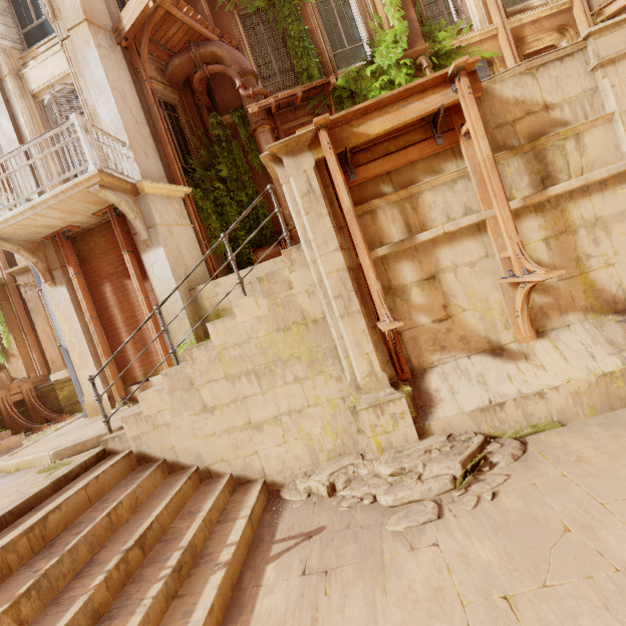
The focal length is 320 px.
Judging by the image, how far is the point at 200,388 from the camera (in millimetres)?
4837

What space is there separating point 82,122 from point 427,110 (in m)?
6.27

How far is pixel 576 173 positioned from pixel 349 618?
558 centimetres

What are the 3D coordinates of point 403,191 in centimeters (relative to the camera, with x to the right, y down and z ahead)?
(125, -169, 443)

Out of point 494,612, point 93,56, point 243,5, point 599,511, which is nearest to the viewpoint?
point 494,612

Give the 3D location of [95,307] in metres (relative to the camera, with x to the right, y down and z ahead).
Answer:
(-5.39, -0.14, 7.93)

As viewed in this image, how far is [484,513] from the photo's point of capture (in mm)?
3154

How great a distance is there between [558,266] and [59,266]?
32.3 feet

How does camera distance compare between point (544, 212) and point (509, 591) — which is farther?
point (544, 212)

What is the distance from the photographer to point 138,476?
4.59 metres

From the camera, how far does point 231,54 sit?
8.36 metres

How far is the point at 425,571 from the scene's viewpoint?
109 inches

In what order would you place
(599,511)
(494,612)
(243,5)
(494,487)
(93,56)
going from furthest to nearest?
1. (243,5)
2. (93,56)
3. (494,487)
4. (599,511)
5. (494,612)

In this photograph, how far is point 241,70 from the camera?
326 inches

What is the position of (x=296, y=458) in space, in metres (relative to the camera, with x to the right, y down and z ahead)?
(-0.25, 2.16, 4.77)

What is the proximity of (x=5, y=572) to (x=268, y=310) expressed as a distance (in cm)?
375

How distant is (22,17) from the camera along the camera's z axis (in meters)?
7.89

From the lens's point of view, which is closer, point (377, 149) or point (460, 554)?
point (460, 554)

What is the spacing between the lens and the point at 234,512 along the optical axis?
4.22 m

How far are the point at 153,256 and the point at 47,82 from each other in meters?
5.15

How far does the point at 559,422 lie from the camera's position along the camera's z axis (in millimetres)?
4076

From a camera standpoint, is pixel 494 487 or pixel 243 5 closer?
pixel 494 487

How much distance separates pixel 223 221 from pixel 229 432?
5.71m
